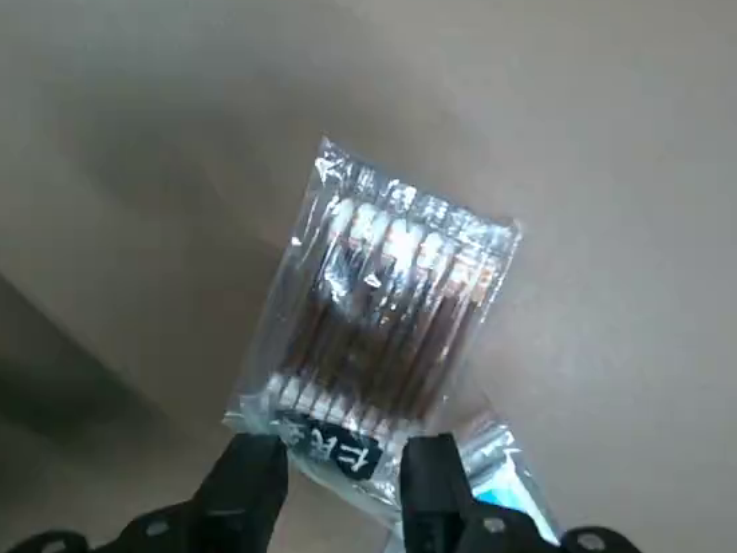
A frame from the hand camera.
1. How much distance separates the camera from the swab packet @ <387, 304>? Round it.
It's 18 cm away.
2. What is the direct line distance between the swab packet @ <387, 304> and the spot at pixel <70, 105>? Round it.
About 12 cm apart.
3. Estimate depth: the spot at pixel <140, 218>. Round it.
Maybe 18 cm.
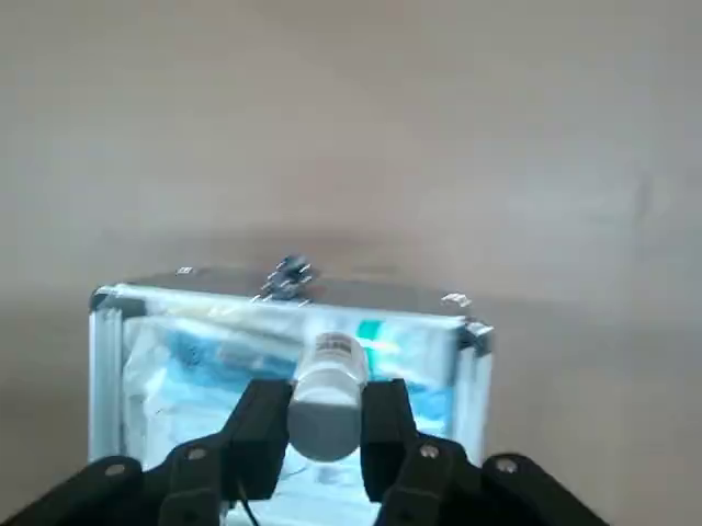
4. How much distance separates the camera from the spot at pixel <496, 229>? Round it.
It's 35 cm away.
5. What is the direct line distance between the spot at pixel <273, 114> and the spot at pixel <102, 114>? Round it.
About 16 cm apart.
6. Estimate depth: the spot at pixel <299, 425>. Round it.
Maybe 13 cm.
